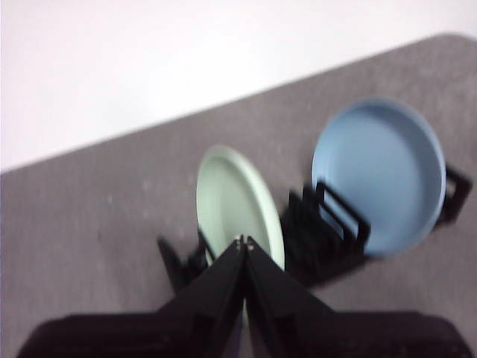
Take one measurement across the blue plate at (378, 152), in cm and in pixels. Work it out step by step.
Actual size ~ 18.7 cm
Edge pixels: (339, 113), (429, 230)
Size in the image = sqrt((429 - 339)**2 + (230 - 113)**2) = 148 px
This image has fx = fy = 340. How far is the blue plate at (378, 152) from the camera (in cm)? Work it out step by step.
Depth = focal length * actual size / size in the image = 340 * 18.7 / 148 = 43.0 cm
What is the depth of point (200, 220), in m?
0.453
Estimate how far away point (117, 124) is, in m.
0.756
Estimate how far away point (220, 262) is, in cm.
10.7
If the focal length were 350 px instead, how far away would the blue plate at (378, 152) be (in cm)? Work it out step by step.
Depth = focal length * actual size / size in the image = 350 * 18.7 / 148 = 44.2 cm
